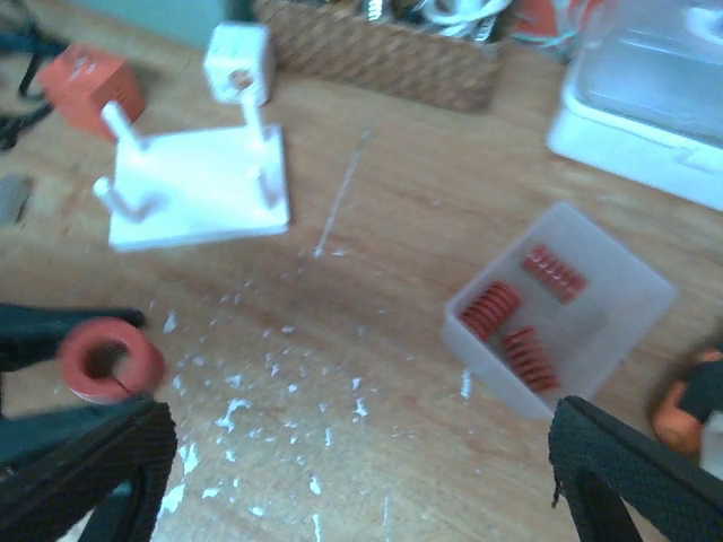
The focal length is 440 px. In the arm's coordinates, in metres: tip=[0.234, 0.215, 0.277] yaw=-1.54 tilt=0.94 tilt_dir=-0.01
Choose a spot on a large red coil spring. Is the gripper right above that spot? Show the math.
Large red coil spring: at (556, 273)
Going straight down, the gripper lands at: (347, 469)
Gap right in the image ~ 0.177 m
Gap up in the image ~ 0.153 m
Image right, in the arm's axes = (cos(yaw), sin(yaw)) = (cos(-1.54), sin(-1.54)) = (0.031, -1.000)
Image up, in the arm's axes = (-sin(yaw), cos(yaw)) = (1.000, 0.031)
Move = gap right * image right + gap up * image up = 0.177 * (0.031, -1.000) + 0.153 * (1.000, 0.031) = (0.158, -0.172) m
Goal = tip + move = (0.234, 0.215) + (0.158, -0.172) = (0.392, 0.043) m
Length of the move = sqrt(0.158**2 + (-0.172)**2) = 0.234 m
Lined up (within 0.02 m)? 0.234 >= 0.02, so no
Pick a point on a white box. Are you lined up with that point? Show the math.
White box: at (240, 45)
Going straight down, the gripper lands at: (347, 469)
Gap right in the image ~ -0.114 m
Gap up in the image ~ 0.383 m
Image right, in the arm's axes = (cos(yaw), sin(yaw)) = (cos(-1.54), sin(-1.54)) = (0.031, -1.000)
Image up, in the arm's axes = (-sin(yaw), cos(yaw)) = (1.000, 0.031)
Move = gap right * image right + gap up * image up = -0.114 * (0.031, -1.000) + 0.383 * (1.000, 0.031) = (0.379, 0.126) m
Goal = tip + move = (0.234, 0.215) + (0.379, 0.126) = (0.613, 0.341) m
Length of the move = sqrt(0.379**2 + 0.126**2) = 0.399 m
Lined up (within 0.02 m)? 0.399 >= 0.02, so no
